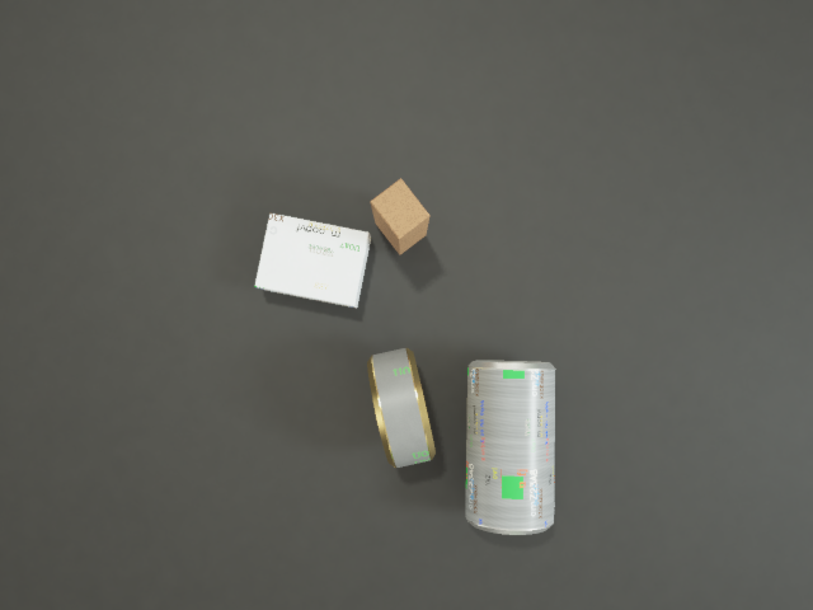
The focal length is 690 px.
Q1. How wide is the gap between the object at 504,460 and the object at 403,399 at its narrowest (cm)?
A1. 2.4

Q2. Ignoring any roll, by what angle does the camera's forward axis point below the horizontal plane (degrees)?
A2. 87

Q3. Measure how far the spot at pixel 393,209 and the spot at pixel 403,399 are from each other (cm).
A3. 13.1

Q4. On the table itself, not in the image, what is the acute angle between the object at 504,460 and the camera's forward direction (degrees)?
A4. 2

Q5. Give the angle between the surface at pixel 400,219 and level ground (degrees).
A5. 0

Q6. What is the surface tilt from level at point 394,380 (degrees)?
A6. 32

